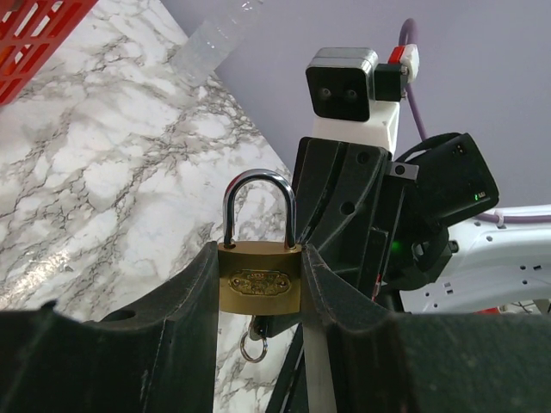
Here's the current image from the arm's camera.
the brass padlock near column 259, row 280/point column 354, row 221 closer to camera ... the brass padlock near column 259, row 280
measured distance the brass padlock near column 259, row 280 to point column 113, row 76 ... 46 cm
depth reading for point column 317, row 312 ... 8 cm
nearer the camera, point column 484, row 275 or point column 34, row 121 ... point column 34, row 121
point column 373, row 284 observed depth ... 21 cm
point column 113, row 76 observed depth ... 47 cm
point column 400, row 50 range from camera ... 22 cm
